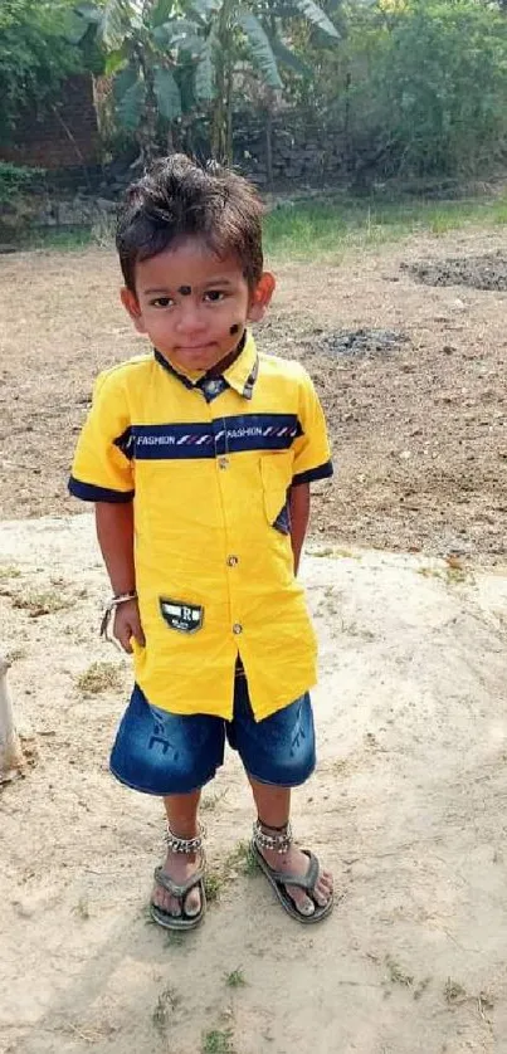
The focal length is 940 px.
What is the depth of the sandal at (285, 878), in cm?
200.0
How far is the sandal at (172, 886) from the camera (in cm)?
195.9
